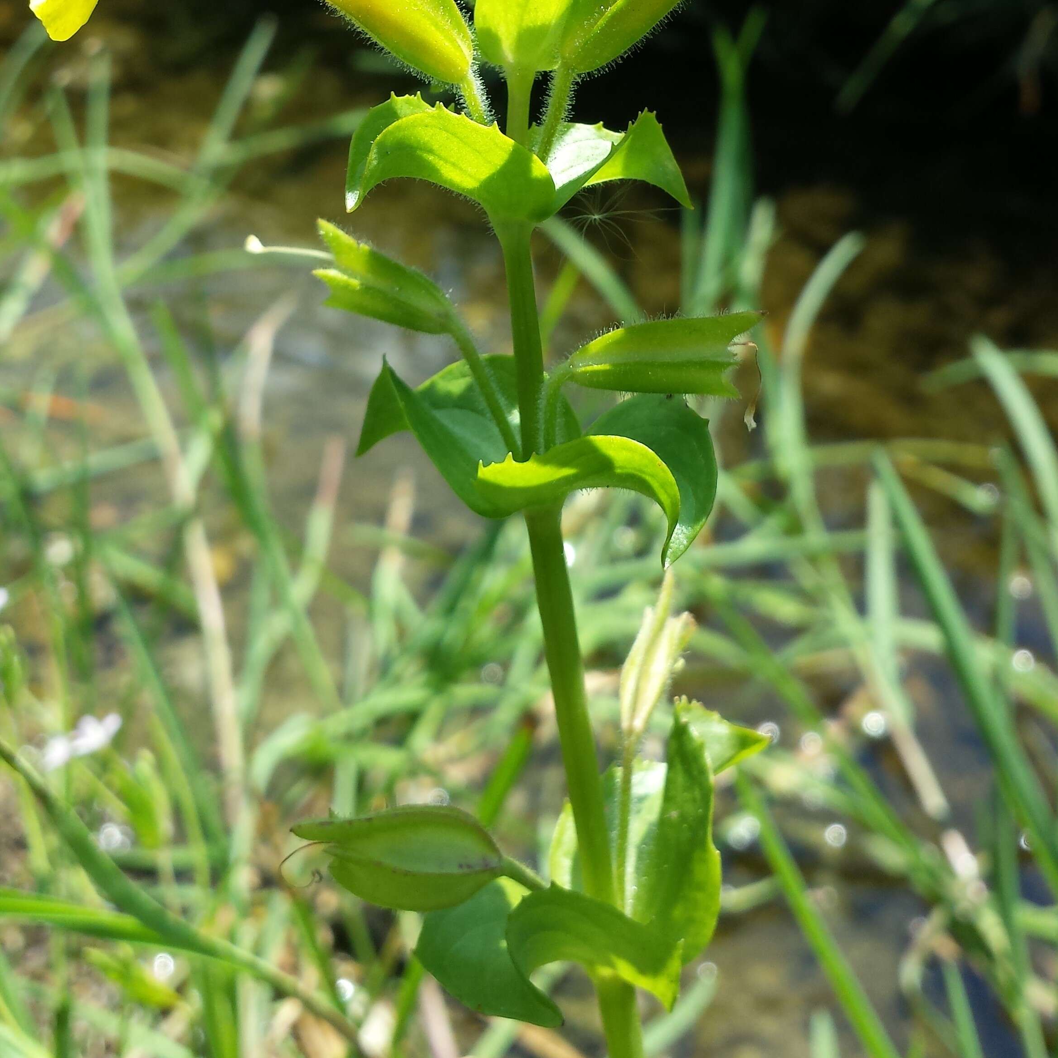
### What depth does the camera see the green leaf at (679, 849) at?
Roughly 14.8 centimeters

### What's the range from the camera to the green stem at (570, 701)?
Roughly 14.6 centimeters

